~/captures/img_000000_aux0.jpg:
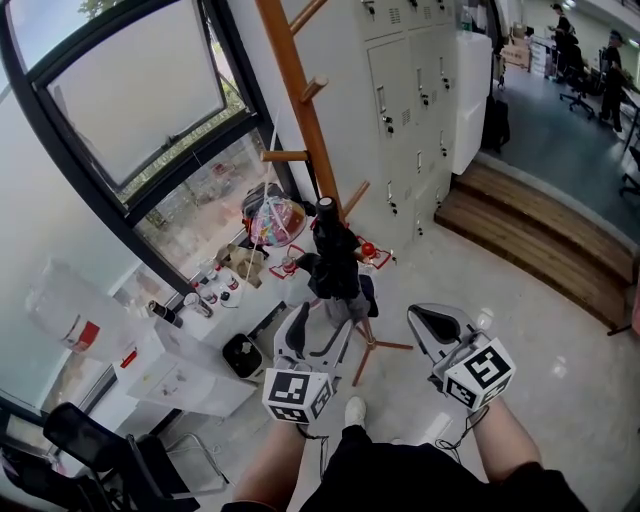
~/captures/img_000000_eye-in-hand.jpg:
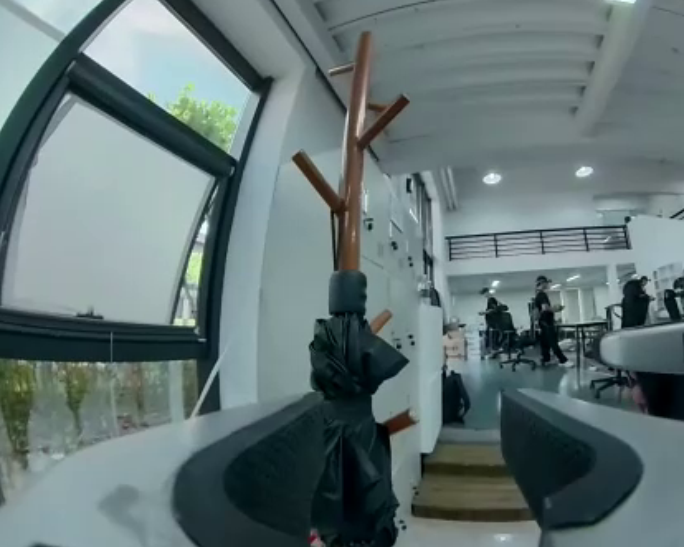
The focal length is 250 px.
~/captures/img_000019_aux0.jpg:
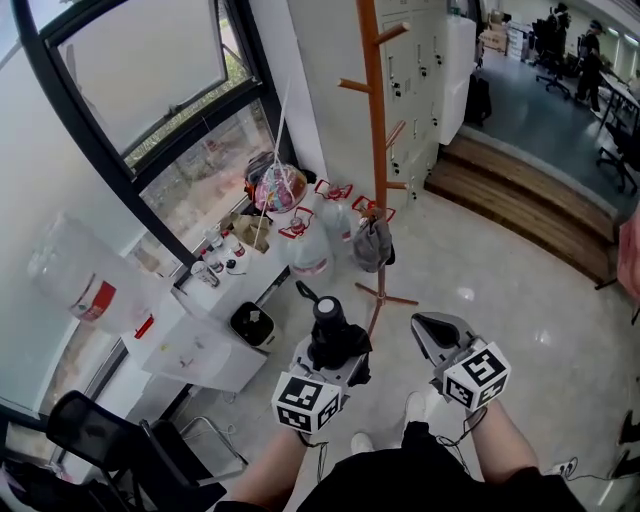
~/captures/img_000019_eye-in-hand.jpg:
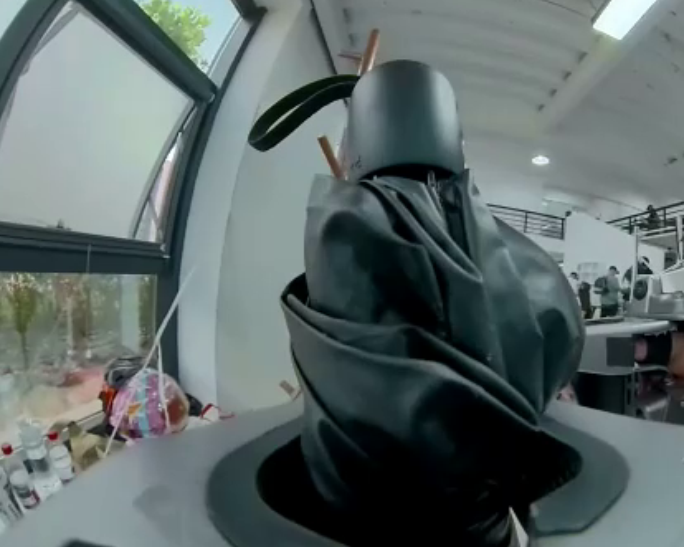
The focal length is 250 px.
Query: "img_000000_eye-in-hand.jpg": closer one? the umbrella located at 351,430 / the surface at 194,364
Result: the umbrella located at 351,430
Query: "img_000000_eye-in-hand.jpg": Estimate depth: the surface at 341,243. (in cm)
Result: approx. 31.0 cm
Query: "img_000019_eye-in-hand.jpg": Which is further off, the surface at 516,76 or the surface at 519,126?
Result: the surface at 519,126
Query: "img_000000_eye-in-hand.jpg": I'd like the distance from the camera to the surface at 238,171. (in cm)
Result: approx. 121.8 cm
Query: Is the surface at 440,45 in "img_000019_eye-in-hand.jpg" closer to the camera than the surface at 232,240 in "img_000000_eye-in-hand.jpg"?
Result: no
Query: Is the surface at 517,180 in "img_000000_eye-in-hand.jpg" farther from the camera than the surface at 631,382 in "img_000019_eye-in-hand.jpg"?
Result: yes
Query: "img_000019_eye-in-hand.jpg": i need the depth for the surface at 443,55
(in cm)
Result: approx. 146.0 cm
